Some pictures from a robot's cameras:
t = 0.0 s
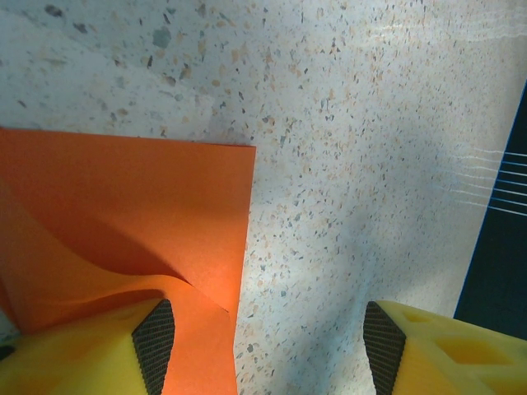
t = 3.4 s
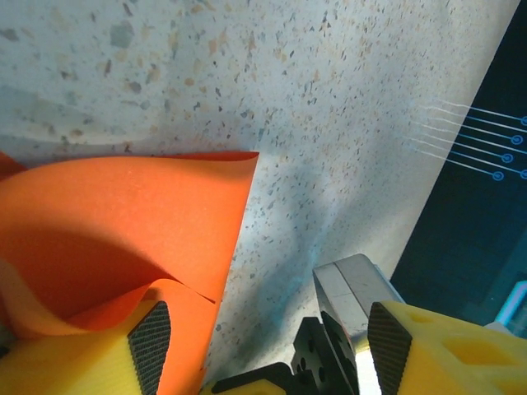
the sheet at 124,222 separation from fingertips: 1.9 inches.
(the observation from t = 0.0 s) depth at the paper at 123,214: 3.1 inches.
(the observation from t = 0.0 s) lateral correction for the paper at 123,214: Left.
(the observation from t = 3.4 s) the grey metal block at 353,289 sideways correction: Right 1.3 inches.
